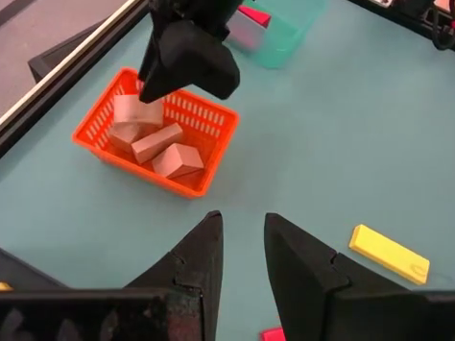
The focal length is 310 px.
Increasing the gripper's distance from the yellow block at (x=371, y=243) requires a lateral move to the left.
The side of the image the yellow block at (x=371, y=243) must move toward to reach the red block at (x=259, y=15) is the left.
The answer for where the red block at (x=259, y=15) is vertically in the image relative to the yellow block at (x=371, y=243) is up.
